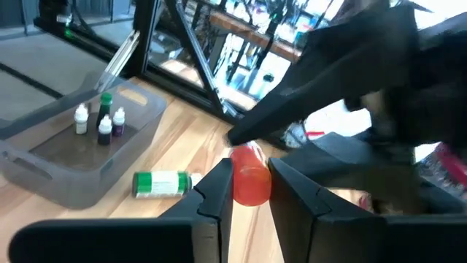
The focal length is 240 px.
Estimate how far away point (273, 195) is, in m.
0.092
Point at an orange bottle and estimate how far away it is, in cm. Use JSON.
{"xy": [252, 174], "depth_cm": 9.3}
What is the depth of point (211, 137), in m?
0.501
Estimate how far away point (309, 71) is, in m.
0.123
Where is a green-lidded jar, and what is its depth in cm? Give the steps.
Position in the image: (163, 183)
Edges: (166, 171), (167, 197)
Size in pixels = sqrt((167 - 166)^2 + (197 - 171)^2) = 26 px
Real size ≈ 3.7 cm
Distance = focal length * real size / size in pixels = 240 * 3.7 / 26 = 34.2 cm
